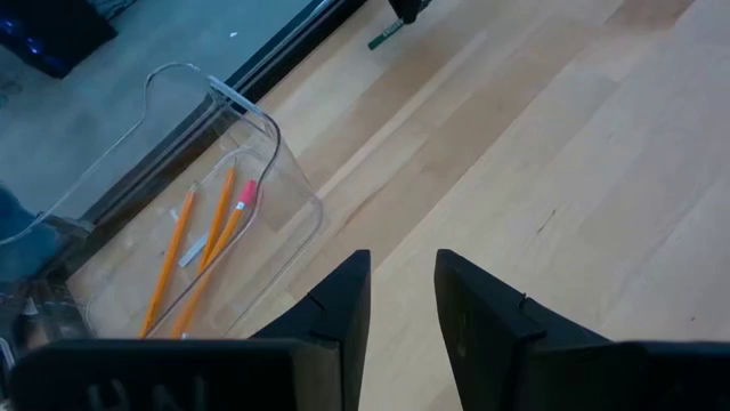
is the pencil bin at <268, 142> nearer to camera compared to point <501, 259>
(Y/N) N.
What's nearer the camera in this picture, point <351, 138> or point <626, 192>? point <626, 192>
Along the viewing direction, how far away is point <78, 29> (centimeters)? 222.5
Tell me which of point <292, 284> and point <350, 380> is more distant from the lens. point <292, 284>
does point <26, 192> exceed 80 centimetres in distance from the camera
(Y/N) Y.
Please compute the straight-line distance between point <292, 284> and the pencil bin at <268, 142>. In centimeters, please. 15.9
